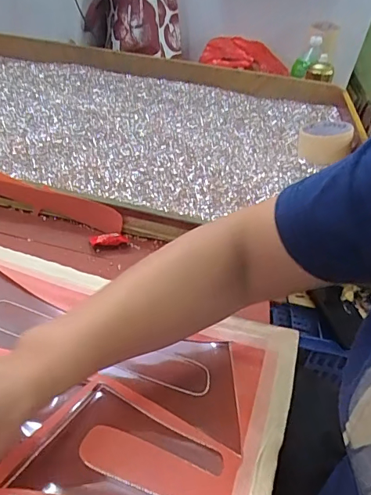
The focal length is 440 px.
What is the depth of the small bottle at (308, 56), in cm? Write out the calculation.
Edges: (321, 36), (293, 77)
True size: about 13.9 cm
Size in the image = sqrt((321 - 293)^2 + (77 - 36)^2) = 50 px
Distance from the camera = focal length * true size / size in the image = 440 * 13.9 / 50 = 122.3 cm
